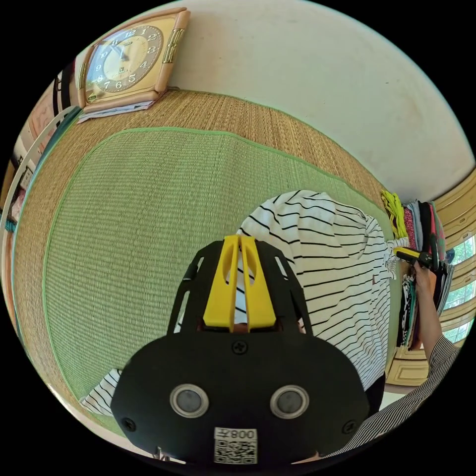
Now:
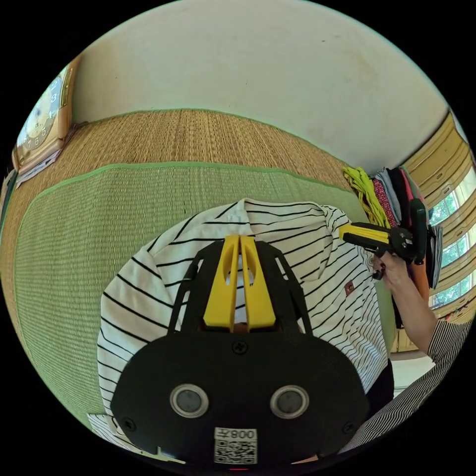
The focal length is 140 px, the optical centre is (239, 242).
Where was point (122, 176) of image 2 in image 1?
[240, 145]
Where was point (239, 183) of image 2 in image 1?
[317, 180]
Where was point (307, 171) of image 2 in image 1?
[356, 185]
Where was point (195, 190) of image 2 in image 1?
[292, 174]
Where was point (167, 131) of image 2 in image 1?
[264, 123]
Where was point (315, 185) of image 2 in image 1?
[360, 197]
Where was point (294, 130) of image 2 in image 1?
[349, 149]
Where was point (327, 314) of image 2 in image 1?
[359, 289]
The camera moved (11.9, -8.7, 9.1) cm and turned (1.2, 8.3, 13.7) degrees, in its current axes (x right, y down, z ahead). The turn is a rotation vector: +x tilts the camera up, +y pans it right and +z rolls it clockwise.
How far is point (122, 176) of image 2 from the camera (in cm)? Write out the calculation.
Same point in image 1: (240, 145)
Lens distortion: too large to triangulate
Depth by eye ~ 17.9 cm
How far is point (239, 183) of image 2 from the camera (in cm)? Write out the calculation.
Same point in image 1: (317, 180)
Lens distortion: too large to triangulate
Depth by eye ~ 26.3 cm
